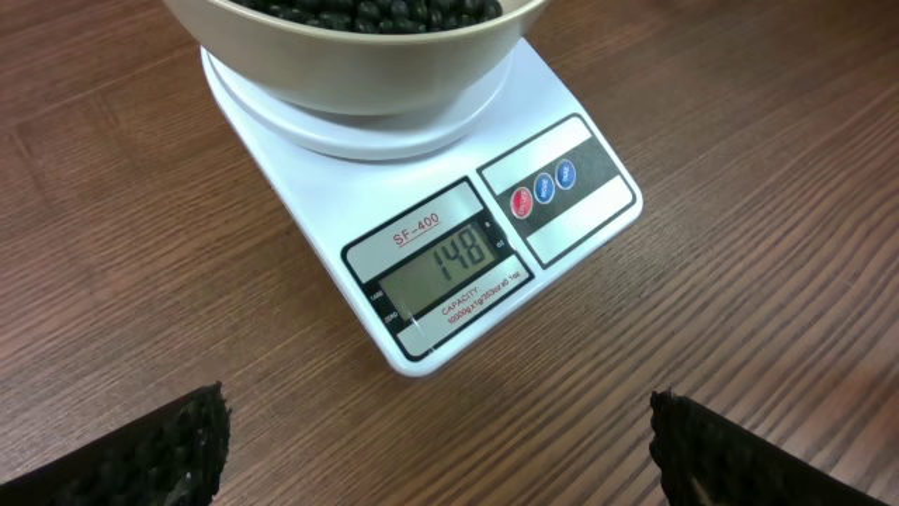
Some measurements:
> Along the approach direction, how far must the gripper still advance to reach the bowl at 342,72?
Approx. 3.0in.
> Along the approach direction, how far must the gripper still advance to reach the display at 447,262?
Approx. 4.2in.
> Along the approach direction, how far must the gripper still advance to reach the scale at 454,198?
Approx. 4.9in.
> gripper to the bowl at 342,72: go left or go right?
My answer: left.
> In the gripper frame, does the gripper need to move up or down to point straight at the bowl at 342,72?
Move up.
